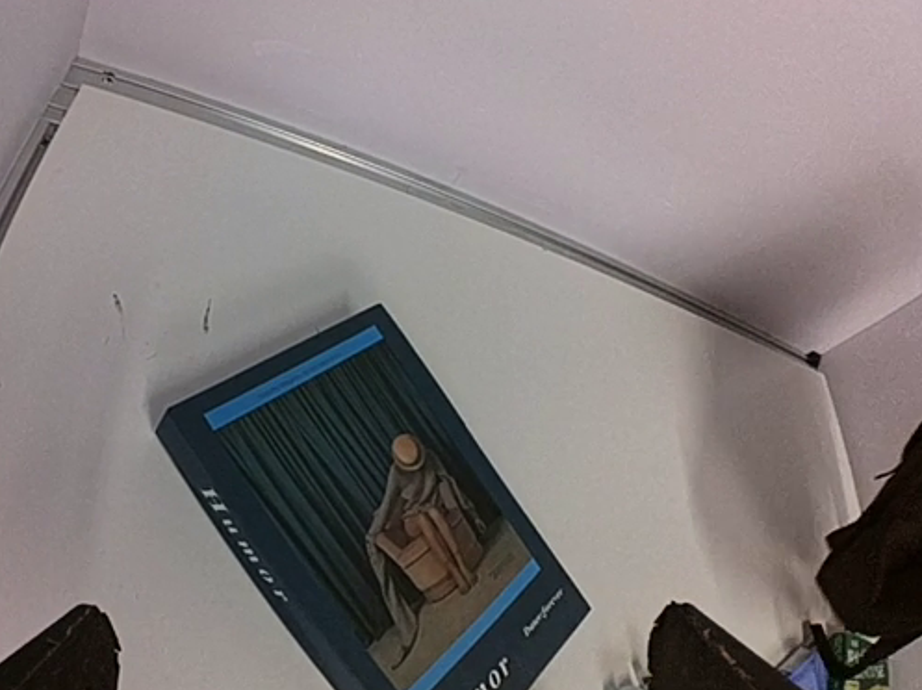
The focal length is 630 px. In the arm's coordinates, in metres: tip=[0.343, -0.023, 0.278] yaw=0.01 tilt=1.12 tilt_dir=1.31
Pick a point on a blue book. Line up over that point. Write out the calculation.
Blue book: at (329, 460)
Spot straight below the gripper: (151, 673)
Offset right in the picture ≈ 0.082 m
Offset up in the picture ≈ 0.133 m
Picture right, in the arm's axes = (cos(yaw), sin(yaw)) = (cos(0.01), sin(0.01)) = (1.000, 0.010)
Picture up, in the arm's axes = (-sin(yaw), cos(yaw)) = (-0.010, 1.000)
Move = offset right × picture right + offset up × picture up = 0.082 × (1.000, 0.010) + 0.133 × (-0.010, 1.000) = (0.081, 0.134) m
New position = tip + move = (0.343, -0.023) + (0.081, 0.134) = (0.424, 0.111) m
Length of the move = √(0.081² + 0.134²) = 0.157 m
Already lined up (within 0.02 m)? 0.157 ≥ 0.02, so no
